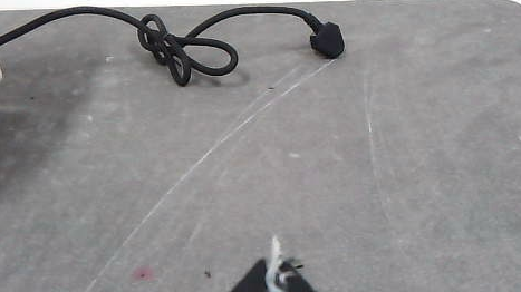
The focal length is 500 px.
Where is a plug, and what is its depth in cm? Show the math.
Position in the image: (328, 42)
Edges: (318, 30), (342, 52)
Size in pixels = √((342 − 318)² + (52 − 30)²) = 33 px
True size ≈ 3.5 cm
Distance = focal length × true size ÷ size in pixels = 500 × 3.5 ÷ 33 = 53.0 cm
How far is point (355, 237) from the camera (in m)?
0.309
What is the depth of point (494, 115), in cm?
43.8
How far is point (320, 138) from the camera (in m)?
0.407
